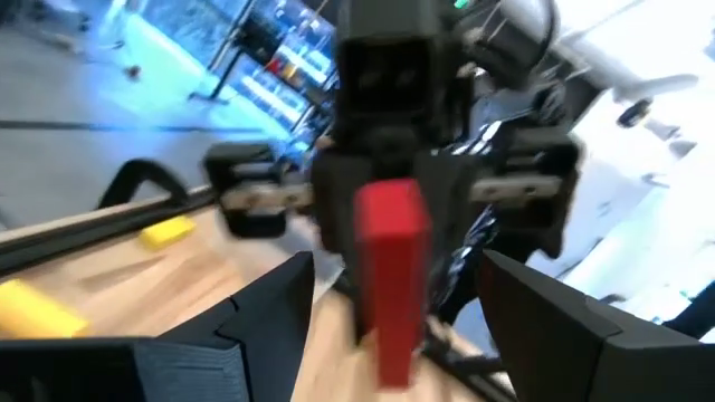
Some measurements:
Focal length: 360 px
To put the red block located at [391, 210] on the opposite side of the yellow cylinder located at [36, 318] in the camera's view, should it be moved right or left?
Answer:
left
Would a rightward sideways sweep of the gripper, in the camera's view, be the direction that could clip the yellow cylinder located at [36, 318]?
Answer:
no
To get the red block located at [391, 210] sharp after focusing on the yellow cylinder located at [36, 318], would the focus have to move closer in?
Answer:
yes
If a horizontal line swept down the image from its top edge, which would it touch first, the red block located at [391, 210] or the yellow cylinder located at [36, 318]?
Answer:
the red block
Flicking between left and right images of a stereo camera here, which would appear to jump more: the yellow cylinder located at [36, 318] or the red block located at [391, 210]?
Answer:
the red block
